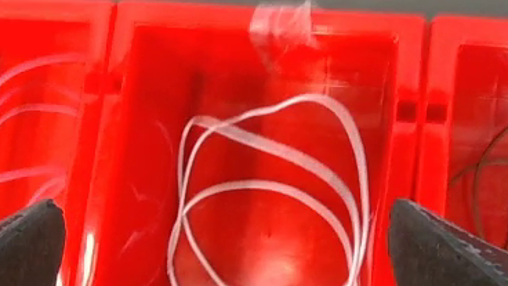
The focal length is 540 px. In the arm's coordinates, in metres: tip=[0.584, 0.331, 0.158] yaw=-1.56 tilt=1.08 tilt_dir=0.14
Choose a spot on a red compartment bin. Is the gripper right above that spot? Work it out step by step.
Red compartment bin: at (185, 60)
Where the gripper would land: (286, 224)
Offset right in the picture ≈ -0.040 m
Offset up in the picture ≈ 0.074 m
Picture right, in the arm's axes = (cos(yaw), sin(yaw)) = (cos(-1.56), sin(-1.56)) = (0.011, -1.000)
Picture up, in the arm's axes = (-sin(yaw), cos(yaw)) = (1.000, 0.011)
Move = offset right · picture right + offset up · picture up = -0.040 · (0.011, -1.000) + 0.074 · (1.000, 0.011) = (0.074, 0.041) m
Target = tip + move = (0.584, 0.331) + (0.074, 0.041) = (0.658, 0.372) m
Distance to move = √(0.074² + 0.041²) = 0.085 m
Lined up (within 0.02 m)? 0.085 ≥ 0.02, so no
